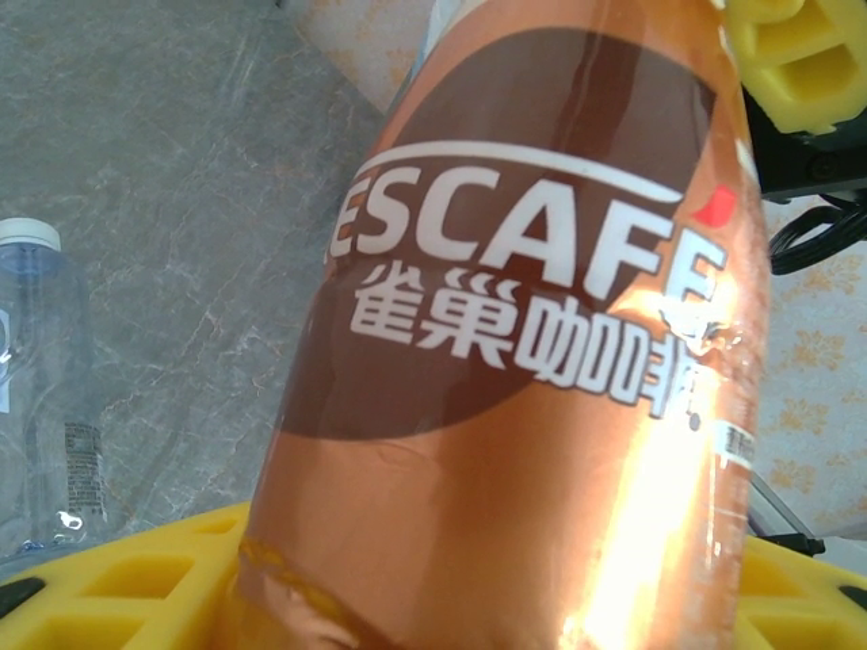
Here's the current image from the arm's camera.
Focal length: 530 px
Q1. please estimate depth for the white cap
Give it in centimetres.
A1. 28.5 centimetres

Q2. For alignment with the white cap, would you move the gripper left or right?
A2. left

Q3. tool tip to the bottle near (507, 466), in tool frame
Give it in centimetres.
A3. right: 0.7 centimetres, up: 3.9 centimetres, back: 3.0 centimetres

